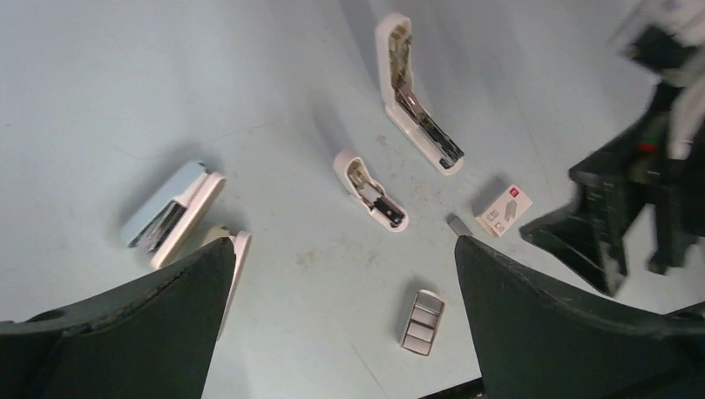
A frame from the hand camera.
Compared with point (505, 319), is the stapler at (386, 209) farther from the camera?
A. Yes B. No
A
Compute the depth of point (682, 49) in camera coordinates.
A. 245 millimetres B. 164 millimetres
B
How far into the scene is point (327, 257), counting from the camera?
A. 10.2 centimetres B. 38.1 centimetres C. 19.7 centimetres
B
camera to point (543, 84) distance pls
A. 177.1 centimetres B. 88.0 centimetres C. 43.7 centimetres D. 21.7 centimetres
C
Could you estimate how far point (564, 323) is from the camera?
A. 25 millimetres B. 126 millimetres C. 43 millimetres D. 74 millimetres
D
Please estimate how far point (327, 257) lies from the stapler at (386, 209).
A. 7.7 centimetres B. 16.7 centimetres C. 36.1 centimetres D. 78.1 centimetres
A
